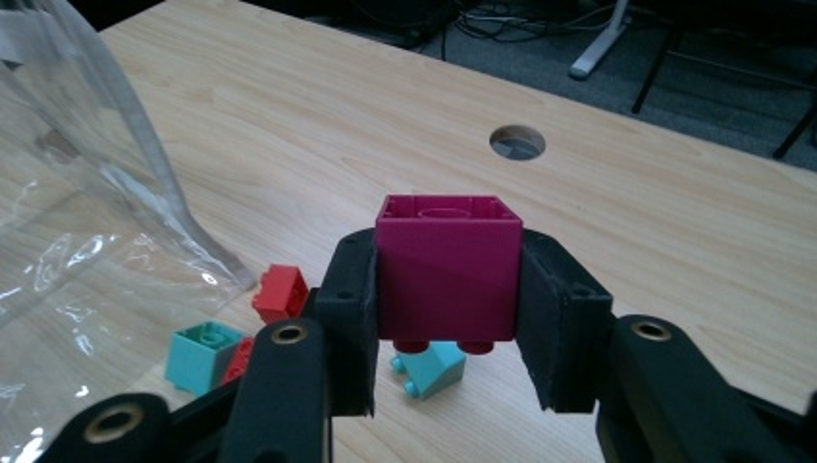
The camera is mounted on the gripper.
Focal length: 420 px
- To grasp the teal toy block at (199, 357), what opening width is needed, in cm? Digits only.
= 3.4
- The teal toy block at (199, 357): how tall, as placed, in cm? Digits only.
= 3.2
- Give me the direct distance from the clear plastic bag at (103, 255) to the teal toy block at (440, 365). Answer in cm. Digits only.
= 26.8
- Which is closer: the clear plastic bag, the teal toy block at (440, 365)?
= teal toy block
